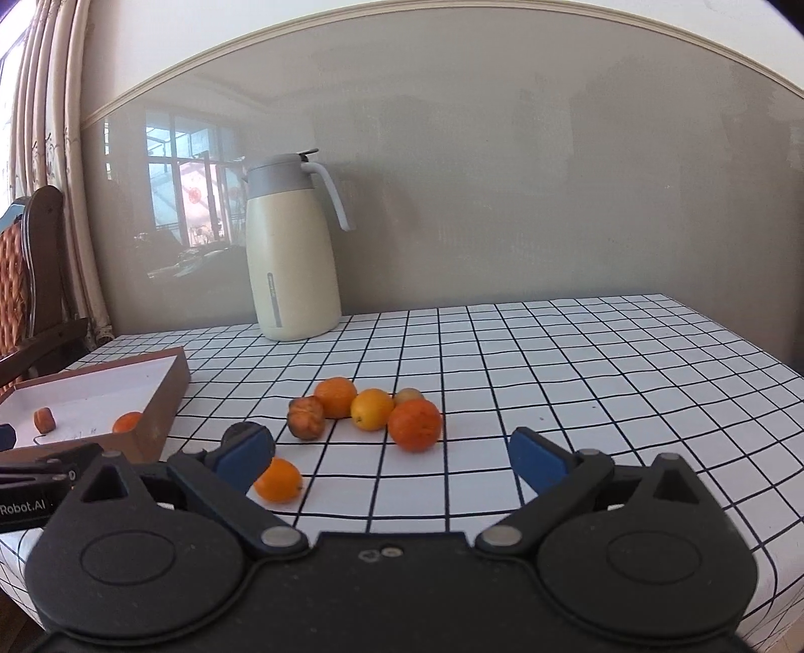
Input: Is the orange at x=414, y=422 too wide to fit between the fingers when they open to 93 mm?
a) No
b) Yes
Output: a
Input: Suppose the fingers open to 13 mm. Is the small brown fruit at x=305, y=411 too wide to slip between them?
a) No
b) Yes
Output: b
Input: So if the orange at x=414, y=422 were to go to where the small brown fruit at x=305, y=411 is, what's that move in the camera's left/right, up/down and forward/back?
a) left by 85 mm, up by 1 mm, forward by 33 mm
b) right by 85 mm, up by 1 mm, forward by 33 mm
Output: a
